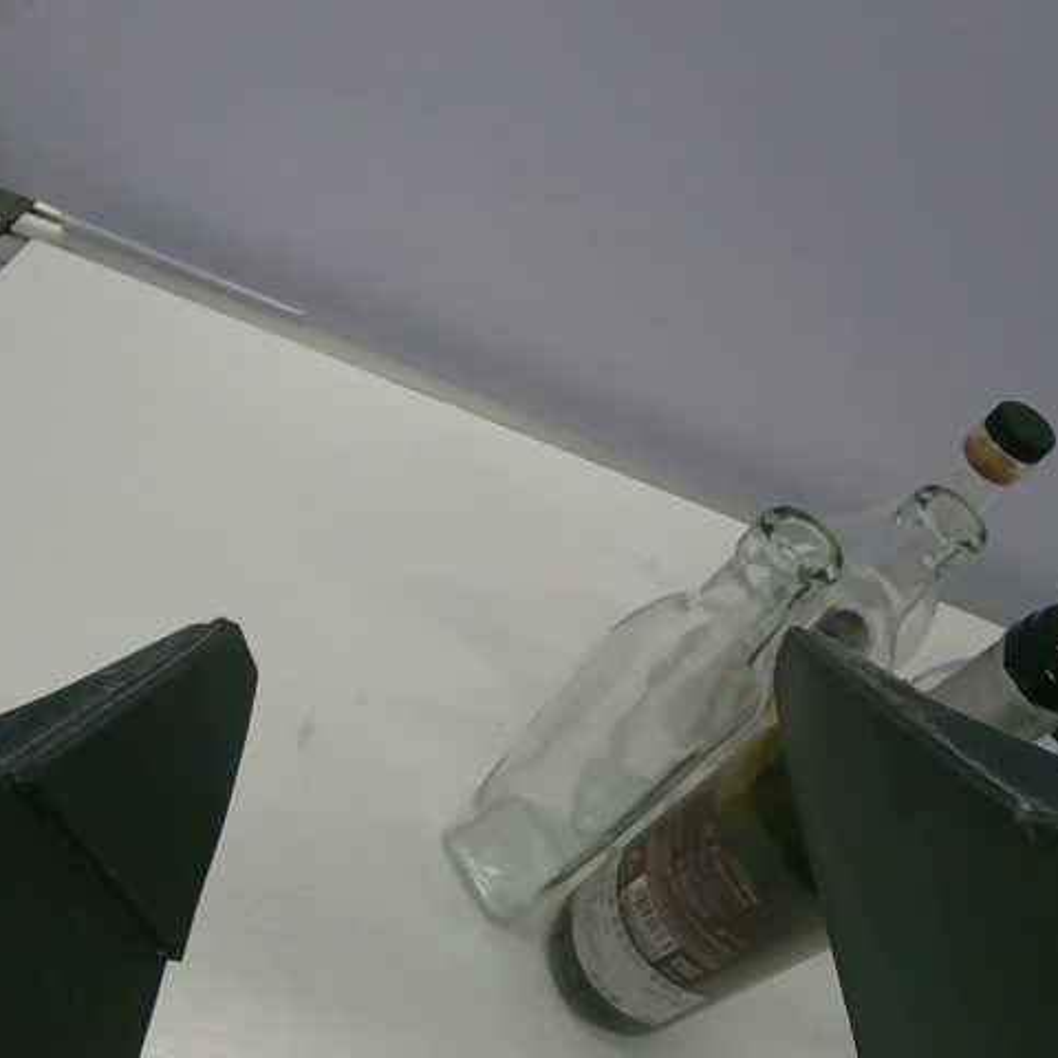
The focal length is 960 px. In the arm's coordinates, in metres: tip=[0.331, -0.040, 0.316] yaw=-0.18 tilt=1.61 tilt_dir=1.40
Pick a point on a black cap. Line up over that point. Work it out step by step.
Black cap: pixel (1017, 424)
Spot straight below the gripper: below the image
Offset right in the image ≈ 0.239 m
Offset up in the image ≈ 0.212 m
Image right, in the arm's axes = (cos(yaw), sin(yaw)) = (cos(-0.18), sin(-0.18)) = (0.984, -0.179)
Image up, in the arm's axes = (-sin(yaw), cos(yaw)) = (0.179, 0.984)
Move = offset right * image right + offset up * image up = 0.239 * (0.984, -0.179) + 0.212 * (0.179, 0.984) = (0.273, 0.166) m
New position = tip + move = (0.331, -0.040) + (0.273, 0.166) = (0.604, 0.126) m
Length of the move = sqrt(0.273^2 + 0.166^2) = 0.320 m
Lined up to begin with (within 0.02 m)? 0.320 >= 0.02, so no
